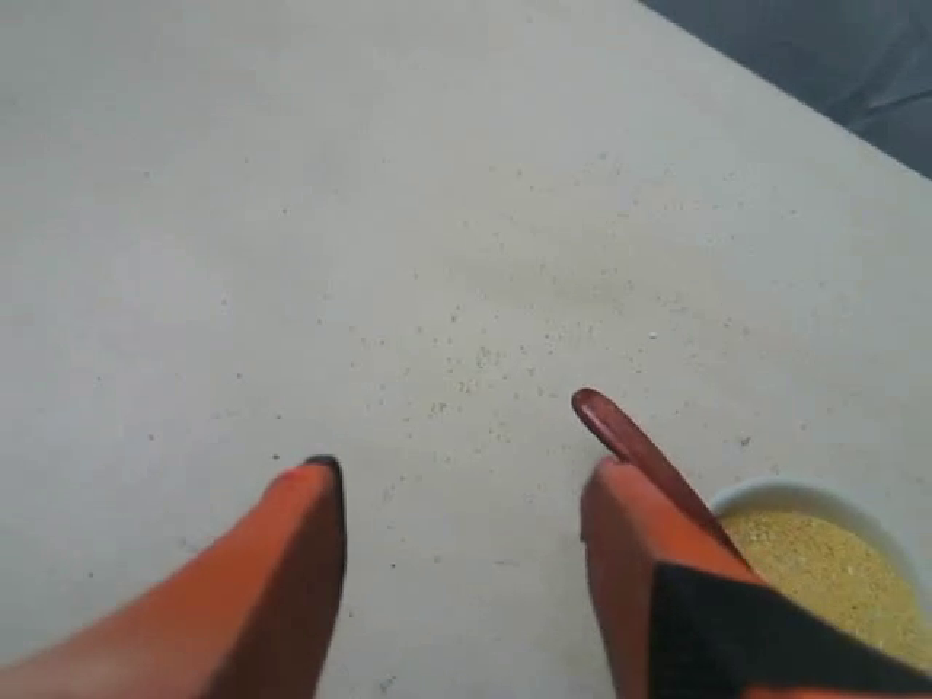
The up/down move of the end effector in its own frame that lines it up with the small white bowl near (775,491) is 95 millimeters down.
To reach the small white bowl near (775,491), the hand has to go right.
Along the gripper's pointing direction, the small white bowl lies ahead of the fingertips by 145 millimeters.
